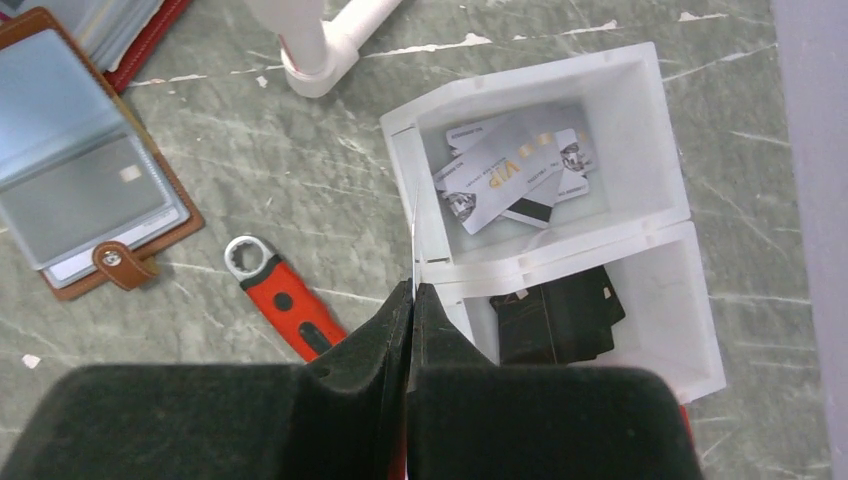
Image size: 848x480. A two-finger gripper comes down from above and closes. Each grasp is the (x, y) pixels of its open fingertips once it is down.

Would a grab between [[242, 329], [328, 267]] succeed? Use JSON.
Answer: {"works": true}

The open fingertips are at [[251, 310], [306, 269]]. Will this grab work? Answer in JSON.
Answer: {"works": true}

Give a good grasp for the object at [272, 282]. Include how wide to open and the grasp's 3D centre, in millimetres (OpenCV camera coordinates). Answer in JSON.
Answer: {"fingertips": [[247, 315], [311, 266]], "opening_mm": 57, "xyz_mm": [-110, 38, 313]}

